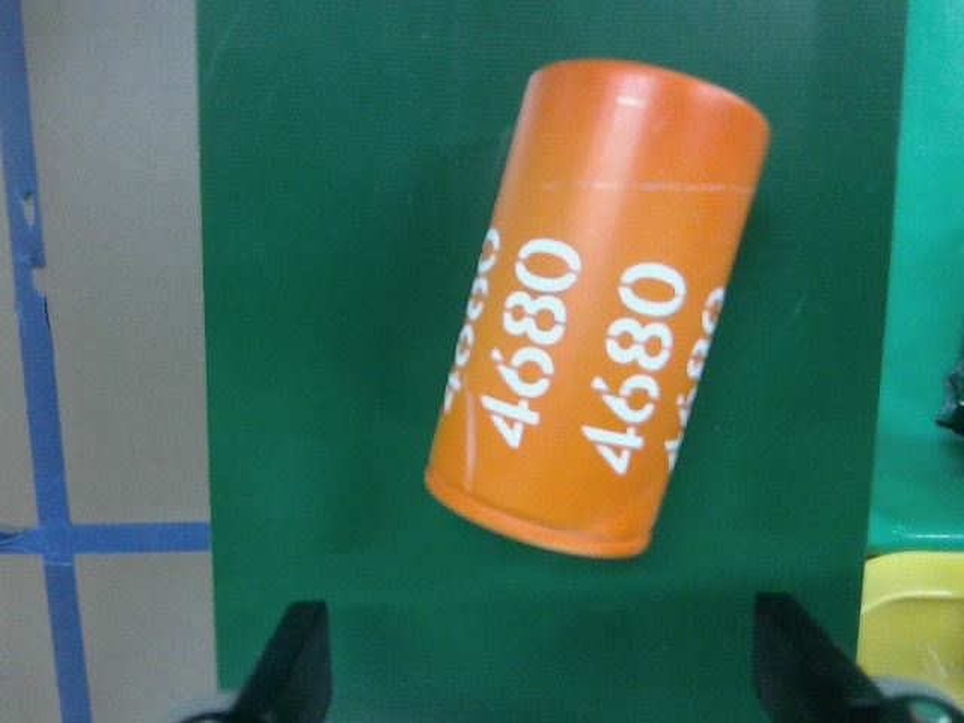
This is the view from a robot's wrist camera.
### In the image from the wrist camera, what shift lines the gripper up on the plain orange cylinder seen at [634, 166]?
The offset is 0.5 inches to the right and 3.7 inches up.

